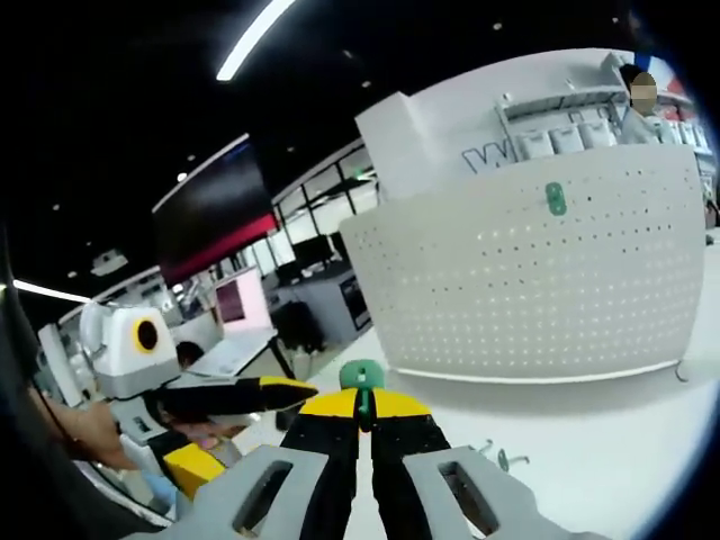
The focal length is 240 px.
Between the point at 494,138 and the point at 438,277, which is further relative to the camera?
the point at 494,138

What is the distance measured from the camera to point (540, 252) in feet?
0.88

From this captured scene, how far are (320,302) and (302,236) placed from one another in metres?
2.94

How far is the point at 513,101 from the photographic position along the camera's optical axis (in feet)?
4.27

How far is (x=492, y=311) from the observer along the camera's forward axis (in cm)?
34.7

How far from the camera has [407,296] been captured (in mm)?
445

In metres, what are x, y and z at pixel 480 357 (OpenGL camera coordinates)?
(0.215, -0.145, -0.388)

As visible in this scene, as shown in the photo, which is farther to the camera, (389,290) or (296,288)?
(296,288)

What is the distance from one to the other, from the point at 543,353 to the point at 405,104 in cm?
293.7

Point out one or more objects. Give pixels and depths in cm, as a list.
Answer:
- green hook (362, 377): 12.0 cm

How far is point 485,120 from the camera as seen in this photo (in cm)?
197.3

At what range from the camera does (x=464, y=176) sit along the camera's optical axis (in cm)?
240.9

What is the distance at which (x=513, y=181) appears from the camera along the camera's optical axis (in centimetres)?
25.7

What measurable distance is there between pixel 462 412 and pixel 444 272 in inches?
9.91

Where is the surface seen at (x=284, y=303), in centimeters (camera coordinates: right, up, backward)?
(-102.8, -31.0, -292.2)

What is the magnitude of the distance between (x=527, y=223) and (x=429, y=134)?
274.5 cm

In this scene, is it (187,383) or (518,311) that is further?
(518,311)

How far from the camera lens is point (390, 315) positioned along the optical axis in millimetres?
489
